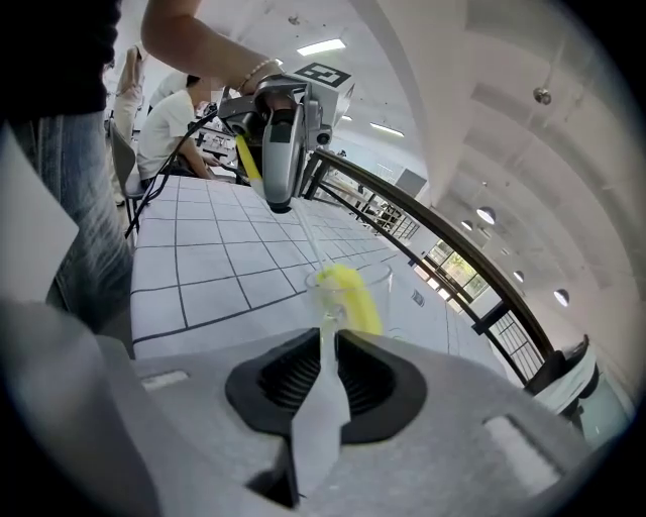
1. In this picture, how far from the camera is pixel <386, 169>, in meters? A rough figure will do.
approx. 4.41 m
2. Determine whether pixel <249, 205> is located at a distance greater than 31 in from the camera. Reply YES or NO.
NO
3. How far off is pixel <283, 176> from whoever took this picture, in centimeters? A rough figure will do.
approx. 12 cm
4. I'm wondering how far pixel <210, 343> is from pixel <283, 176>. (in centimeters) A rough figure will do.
approx. 16 cm
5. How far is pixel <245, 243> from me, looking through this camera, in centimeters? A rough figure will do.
approx. 23 cm
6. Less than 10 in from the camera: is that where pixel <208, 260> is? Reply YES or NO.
YES
